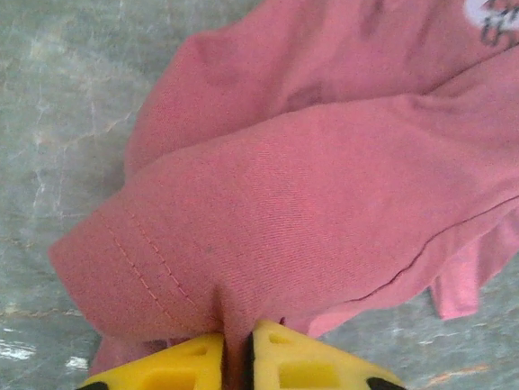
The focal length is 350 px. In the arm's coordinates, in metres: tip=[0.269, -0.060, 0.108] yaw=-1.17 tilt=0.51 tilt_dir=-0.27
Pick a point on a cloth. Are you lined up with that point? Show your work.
Cloth: at (325, 158)
Where the gripper would land: (236, 340)
Error right in the picture ≈ 0.057 m
Error up in the picture ≈ 0.053 m
Picture right, in the arm's axes = (cos(yaw), sin(yaw)) = (cos(-1.17), sin(-1.17)) = (0.390, -0.921)
Picture up, in the arm's axes = (-sin(yaw), cos(yaw)) = (0.921, 0.390)
Move = error right × picture right + error up × picture up = 0.057 × (0.390, -0.921) + 0.053 × (0.921, 0.390) = (0.071, -0.032) m
Target = tip + move = (0.269, -0.060) + (0.071, -0.032) = (0.340, -0.092) m
Distance to move = √(0.071² + (-0.032)²) = 0.078 m
Lined up (within 0.02 m)? 0.078 ≥ 0.02, so no
